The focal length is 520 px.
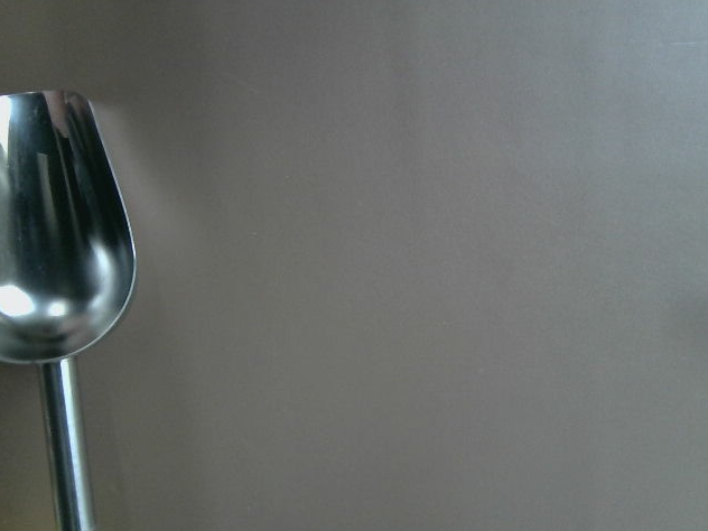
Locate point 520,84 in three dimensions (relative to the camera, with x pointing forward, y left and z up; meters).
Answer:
(0.317, -0.102, 0.111)

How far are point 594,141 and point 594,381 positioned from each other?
15.8 centimetres

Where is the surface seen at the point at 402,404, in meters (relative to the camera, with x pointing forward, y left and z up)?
(0.334, -0.031, -0.090)

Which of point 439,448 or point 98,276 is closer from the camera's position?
point 98,276

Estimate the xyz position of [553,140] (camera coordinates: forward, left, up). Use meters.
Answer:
(0.324, -0.125, 0.078)

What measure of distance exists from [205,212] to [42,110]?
0.099 metres

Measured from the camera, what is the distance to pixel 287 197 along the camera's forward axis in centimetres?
30.9

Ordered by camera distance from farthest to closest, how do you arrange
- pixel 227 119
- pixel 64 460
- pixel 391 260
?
pixel 391 260 → pixel 227 119 → pixel 64 460

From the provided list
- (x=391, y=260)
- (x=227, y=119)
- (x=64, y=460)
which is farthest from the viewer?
(x=391, y=260)

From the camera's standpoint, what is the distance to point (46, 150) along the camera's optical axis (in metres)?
0.278

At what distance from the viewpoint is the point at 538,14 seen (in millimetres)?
313

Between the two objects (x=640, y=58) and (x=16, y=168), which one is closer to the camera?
(x=16, y=168)

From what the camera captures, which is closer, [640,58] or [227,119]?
[227,119]

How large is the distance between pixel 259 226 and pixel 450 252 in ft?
0.392

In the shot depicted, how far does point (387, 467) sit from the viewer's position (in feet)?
1.109

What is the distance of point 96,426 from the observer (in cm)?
31.3

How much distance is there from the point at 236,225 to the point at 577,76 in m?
0.229

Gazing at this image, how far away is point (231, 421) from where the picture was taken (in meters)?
0.322

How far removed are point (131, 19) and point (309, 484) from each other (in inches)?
11.68

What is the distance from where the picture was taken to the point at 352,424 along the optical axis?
0.332m

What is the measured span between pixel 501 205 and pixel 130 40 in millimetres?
237

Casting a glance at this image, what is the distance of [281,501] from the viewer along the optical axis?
1.090 ft

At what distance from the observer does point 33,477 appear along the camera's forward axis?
31.2 centimetres
